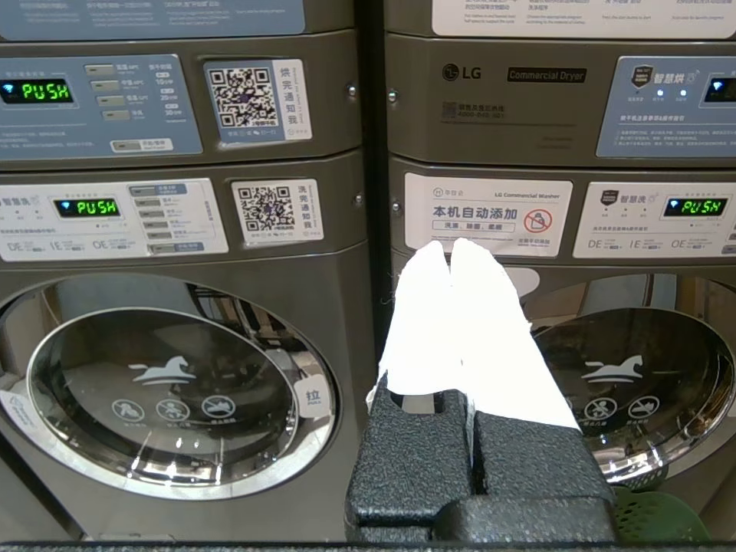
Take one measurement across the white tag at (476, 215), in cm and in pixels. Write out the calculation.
Actual size ≈ 18.7 cm
Endpoints: (405, 212), (565, 220)
Apparent size = √((565 - 405)² + (220 - 212)²) = 160 px
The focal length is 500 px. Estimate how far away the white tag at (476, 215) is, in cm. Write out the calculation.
Depth = focal length × actual size / apparent size = 500 × 18.7 / 160 = 58.4 cm
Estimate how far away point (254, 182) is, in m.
0.578
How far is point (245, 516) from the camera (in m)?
1.016
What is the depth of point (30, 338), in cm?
71.0
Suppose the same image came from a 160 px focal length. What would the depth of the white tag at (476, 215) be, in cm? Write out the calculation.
Depth = focal length × actual size / apparent size = 160 × 18.7 / 160 = 18.7 cm
